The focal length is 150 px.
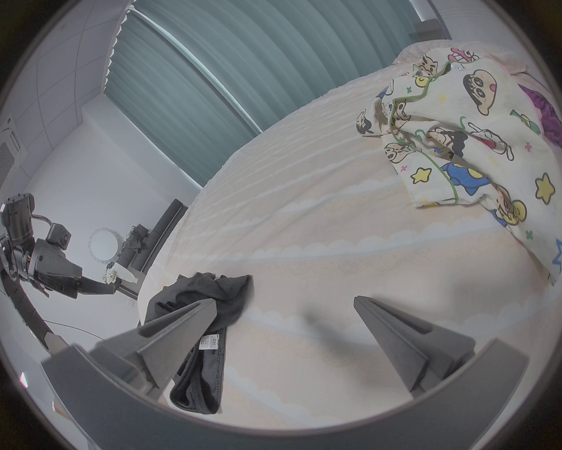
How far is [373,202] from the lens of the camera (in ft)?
0.487

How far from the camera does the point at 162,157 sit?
1.890m

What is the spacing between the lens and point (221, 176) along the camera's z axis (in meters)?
0.924

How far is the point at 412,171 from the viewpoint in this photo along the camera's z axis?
0.407ft

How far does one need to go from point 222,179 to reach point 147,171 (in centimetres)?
198.3

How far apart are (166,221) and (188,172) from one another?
0.868 meters

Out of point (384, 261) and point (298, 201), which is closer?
point (384, 261)

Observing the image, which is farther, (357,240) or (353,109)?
(353,109)

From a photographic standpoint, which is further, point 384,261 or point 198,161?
point 198,161

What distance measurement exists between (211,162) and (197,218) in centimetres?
168.0

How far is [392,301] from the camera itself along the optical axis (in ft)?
0.293

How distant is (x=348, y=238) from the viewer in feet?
0.475

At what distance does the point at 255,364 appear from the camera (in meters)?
0.118

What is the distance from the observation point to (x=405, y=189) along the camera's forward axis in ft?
0.426

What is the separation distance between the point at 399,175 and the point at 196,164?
8.130 feet

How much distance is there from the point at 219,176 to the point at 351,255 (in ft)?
3.532

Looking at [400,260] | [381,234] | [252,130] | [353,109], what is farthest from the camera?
[252,130]

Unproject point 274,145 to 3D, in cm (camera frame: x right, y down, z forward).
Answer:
(-2.2, -32.3, 57.1)

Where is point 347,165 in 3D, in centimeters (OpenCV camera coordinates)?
(10.4, -9.2, 21.3)

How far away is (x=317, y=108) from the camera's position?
587 mm

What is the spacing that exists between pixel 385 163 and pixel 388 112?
0.080 meters

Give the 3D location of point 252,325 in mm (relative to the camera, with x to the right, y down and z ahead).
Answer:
(-30, 112, 150)

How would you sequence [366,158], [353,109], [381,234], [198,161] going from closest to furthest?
1. [381,234]
2. [366,158]
3. [353,109]
4. [198,161]
